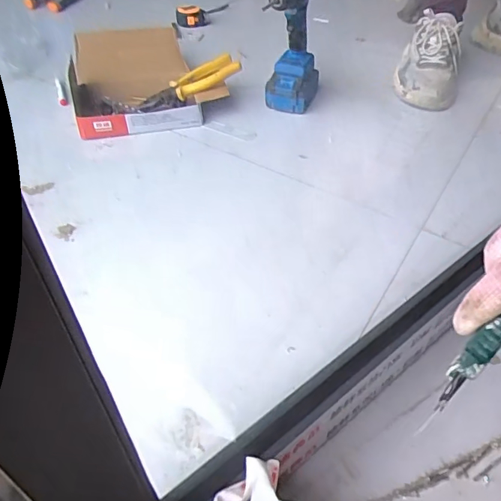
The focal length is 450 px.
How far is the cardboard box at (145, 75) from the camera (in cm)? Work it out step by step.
Edges: (66, 88), (228, 88)
True size ~ 31.4 cm
Size in the image = 228 - 66 = 162 px
Depth = focal length * true size / size in the image = 450 * 31.4 / 162 = 87.2 cm
